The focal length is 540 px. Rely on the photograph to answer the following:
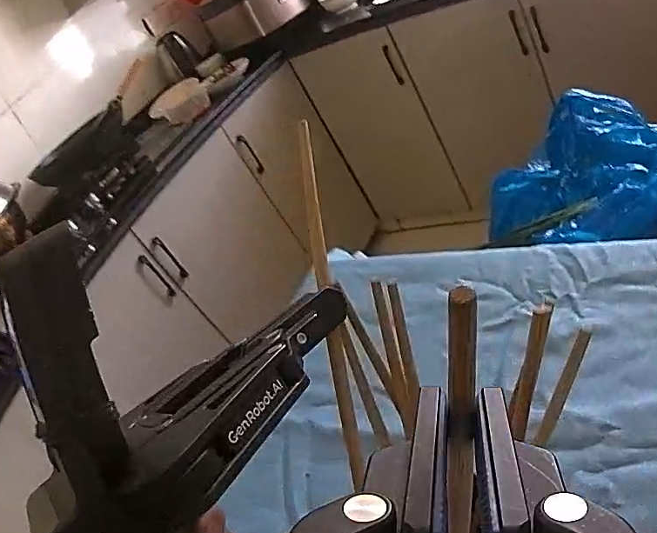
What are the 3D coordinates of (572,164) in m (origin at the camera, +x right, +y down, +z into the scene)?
(0.387, -0.167, 0.785)

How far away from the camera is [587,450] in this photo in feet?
1.116

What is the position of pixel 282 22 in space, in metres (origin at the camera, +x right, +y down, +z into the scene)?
(-0.167, -0.724, 1.489)

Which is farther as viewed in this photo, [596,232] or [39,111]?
[39,111]

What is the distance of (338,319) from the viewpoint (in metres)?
0.259

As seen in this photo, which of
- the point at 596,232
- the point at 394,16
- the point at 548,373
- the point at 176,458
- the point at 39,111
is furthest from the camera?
the point at 39,111

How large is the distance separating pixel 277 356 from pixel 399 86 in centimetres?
140.0

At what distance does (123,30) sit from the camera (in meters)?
1.662

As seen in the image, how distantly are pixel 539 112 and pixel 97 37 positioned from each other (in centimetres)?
144.9

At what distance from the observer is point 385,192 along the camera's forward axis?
1818 mm

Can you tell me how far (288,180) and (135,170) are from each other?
0.465m

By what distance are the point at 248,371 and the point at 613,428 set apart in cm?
29.0

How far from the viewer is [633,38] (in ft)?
3.431

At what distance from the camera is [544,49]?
1.188 m

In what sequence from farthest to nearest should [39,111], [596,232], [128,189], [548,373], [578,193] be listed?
[39,111] → [128,189] → [578,193] → [596,232] → [548,373]

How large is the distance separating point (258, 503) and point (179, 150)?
981mm

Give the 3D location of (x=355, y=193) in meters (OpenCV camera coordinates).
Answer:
(0.090, -0.251, 1.834)

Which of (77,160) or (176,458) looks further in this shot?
(77,160)

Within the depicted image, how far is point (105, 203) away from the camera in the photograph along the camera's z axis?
1.239 m

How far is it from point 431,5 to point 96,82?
1099 millimetres

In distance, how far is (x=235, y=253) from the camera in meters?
1.382

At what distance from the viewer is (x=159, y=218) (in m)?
1.195
